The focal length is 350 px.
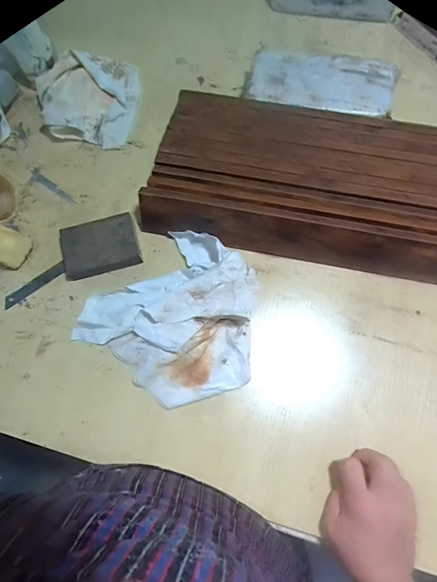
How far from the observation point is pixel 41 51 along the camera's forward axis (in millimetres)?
512

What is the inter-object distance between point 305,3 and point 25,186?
0.544m

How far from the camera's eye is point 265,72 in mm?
501

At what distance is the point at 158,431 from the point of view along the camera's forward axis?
42.0 cm

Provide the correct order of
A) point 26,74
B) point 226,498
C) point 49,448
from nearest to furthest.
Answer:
1. point 226,498
2. point 49,448
3. point 26,74

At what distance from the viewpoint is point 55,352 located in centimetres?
45.3

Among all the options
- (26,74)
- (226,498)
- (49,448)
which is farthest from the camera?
(26,74)

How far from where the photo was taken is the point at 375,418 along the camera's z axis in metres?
0.426

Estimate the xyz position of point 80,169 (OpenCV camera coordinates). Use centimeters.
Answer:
(-20.5, -18.1, 52.3)

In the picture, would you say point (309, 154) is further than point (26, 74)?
No

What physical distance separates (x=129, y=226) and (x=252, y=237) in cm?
17.1

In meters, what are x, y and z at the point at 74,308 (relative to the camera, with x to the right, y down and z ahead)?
(-0.193, 0.024, 0.472)

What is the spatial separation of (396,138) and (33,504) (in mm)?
544

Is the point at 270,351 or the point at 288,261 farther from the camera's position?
the point at 288,261

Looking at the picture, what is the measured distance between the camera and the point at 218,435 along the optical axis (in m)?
0.425

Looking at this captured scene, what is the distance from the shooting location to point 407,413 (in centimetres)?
42.6

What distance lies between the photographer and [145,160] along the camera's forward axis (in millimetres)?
537

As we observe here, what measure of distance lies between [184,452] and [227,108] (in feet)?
1.479

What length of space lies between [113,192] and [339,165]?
31.5 centimetres

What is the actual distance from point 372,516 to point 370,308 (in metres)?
0.238

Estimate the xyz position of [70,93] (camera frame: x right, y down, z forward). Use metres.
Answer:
(-0.228, -0.304, 0.540)

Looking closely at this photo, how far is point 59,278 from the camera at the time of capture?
1.586ft
